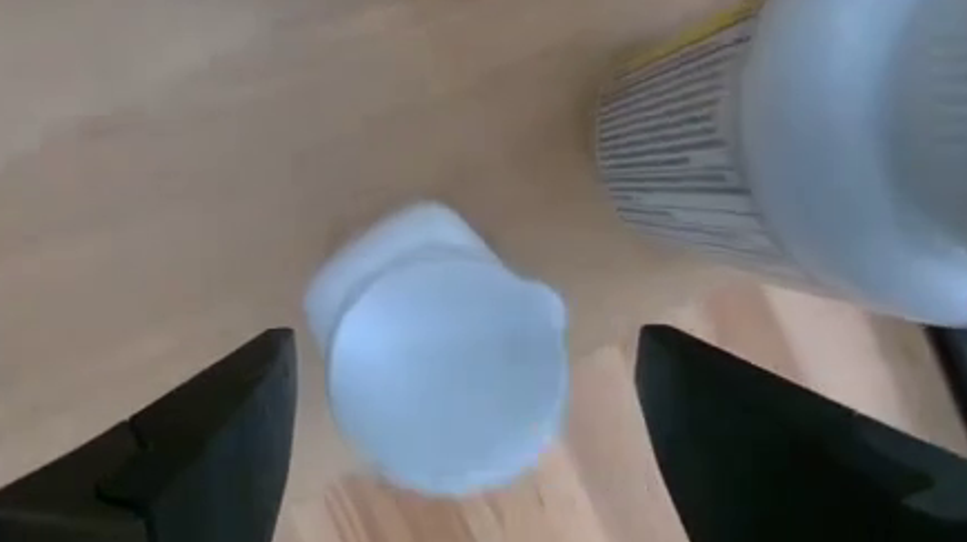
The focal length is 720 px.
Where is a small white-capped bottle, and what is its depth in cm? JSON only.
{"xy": [441, 365], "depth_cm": 11.2}
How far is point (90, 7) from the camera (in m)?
0.187
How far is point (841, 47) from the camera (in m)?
0.093
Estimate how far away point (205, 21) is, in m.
0.188
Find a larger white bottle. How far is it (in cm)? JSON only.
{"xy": [930, 98], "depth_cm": 8.2}
